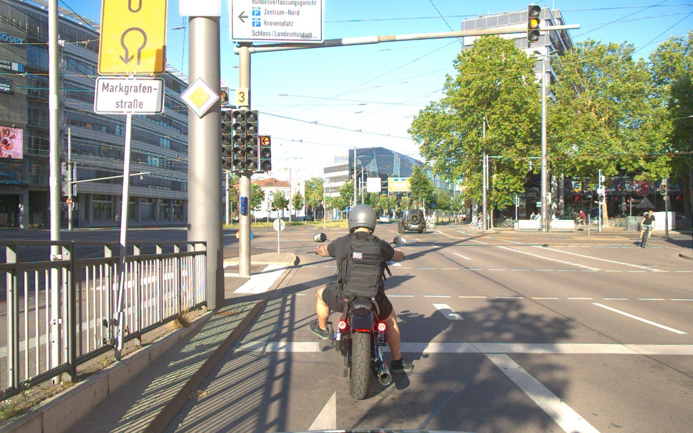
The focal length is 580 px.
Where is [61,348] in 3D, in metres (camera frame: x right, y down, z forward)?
(-2.01, 0.89, 4.03)

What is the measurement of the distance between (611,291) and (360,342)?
926 centimetres

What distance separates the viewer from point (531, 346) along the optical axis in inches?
272

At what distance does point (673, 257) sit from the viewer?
22.4 meters

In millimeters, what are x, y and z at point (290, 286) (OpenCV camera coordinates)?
(-1291, 1459, 12178)

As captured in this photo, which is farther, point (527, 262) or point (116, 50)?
point (527, 262)

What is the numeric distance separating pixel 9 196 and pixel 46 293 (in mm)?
78617

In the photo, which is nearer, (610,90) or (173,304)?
(173,304)

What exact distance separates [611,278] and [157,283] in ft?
41.1

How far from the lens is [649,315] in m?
9.20

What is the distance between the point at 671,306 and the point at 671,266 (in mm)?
9208

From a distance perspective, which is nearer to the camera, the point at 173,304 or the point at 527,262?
the point at 173,304

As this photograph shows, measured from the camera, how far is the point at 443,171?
68.1m

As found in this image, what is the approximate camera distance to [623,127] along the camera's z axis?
65477mm

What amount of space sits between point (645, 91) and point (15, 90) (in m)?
70.3

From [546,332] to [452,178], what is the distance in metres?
64.0

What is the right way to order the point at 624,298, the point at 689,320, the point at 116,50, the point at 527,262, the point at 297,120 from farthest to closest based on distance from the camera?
the point at 297,120, the point at 527,262, the point at 624,298, the point at 689,320, the point at 116,50

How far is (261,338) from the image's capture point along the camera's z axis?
284 inches

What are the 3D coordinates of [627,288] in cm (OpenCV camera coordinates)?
(601, 158, 1274)

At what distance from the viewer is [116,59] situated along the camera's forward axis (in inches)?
208

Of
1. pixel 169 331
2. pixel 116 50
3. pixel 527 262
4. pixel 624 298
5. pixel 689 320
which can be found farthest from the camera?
pixel 527 262

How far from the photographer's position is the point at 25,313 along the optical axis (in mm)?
3431

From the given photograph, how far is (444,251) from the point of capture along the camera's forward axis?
23.7 m
